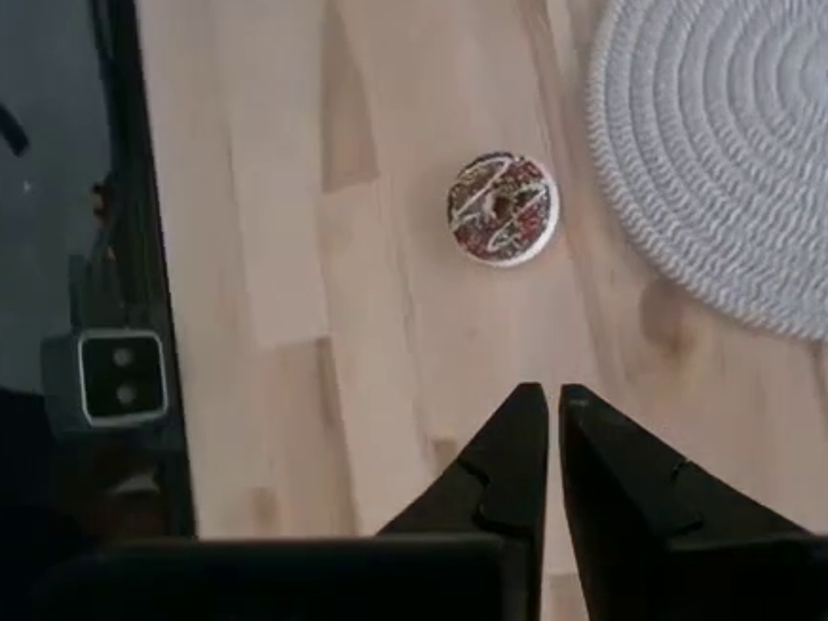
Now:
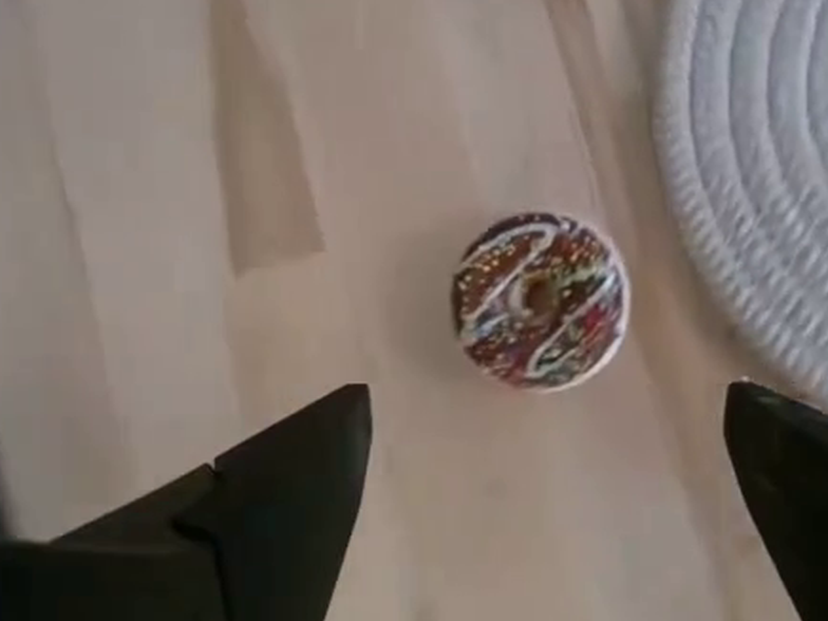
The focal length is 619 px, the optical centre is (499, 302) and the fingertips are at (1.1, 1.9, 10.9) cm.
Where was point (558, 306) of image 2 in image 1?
[512, 210]
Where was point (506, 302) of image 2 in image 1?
[480, 206]
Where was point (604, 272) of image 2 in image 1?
[538, 187]
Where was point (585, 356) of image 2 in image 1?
[524, 238]
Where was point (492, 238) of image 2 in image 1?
[474, 165]
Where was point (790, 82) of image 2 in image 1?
[668, 73]
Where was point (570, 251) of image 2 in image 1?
[518, 173]
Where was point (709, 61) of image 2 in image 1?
[618, 60]
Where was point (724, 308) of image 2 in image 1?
[617, 216]
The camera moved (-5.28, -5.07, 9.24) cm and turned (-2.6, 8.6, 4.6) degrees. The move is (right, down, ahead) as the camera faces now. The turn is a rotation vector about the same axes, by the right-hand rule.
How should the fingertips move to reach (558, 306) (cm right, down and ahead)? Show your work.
In image 1: (512, 210)
Lens distortion: small
With the camera's turn undone = (512, 210) rotated by (2.6, -8.6, -4.6) degrees = (410, 183)
Disparity in x = 410 - 558 = -148 px
Pixels from centre = 410 - 499 = -89 px
Depth = (focal length * move right - pixels from centre * move ahead) / disparity = (619 * (-5.28) - (-89) * 9.24) / (-148) = (-3268.32 - (-822.36)) / (-148) = -2445.96 / (-148) = 16.5 cm
Right of the camera = (x - centre x) * depth / focal length = (558 - 499) * 16.5 / 619 = 1.6 cm
Down from the camera = (y - centre y) * depth / focal length = (306 - 302) * 16.5 / 619 = 0.1 cm
From the fingertips = (right, down, depth) - fingertips = (1.6, 0.1, 16.5) - (1.1, 1.9, 10.9) = (0.5, -1.8, 5.6) cm
Between the fingers? no
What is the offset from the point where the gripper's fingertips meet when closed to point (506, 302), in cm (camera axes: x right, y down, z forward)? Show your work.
In image 1: (480, 206)
Lens distortion: small
With the camera's turn undone = (480, 206) rotated by (2.6, -8.6, -4.6) degrees = (376, 181)
Disparity in x = 376 - 506 = -130 px
Pixels from centre = 376 - 499 = -123 px
Depth = (focal length * move right - pixels from centre * move ahead) / disparity = (619 * (-5.28) - (-123) * 9.24) / (-130) = (-3268.32 - (-1136.52)) / (-130) = -2131.8 / (-130) = 16.4 cm
Right of the camera = (x - centre x) * depth / focal length = (506 - 499) * 16.4 / 619 = 0.2 cm
Down from the camera = (y - centre y) * depth / focal length = (302 - 302) * 16.4 / 619 = 0.0 cm
From the fingertips = (right, down, depth) - fingertips = (0.2, 0.0, 16.4) - (1.1, 1.9, 10.9) = (-0.9, -1.9, 5.5) cm
Between the fingers? no
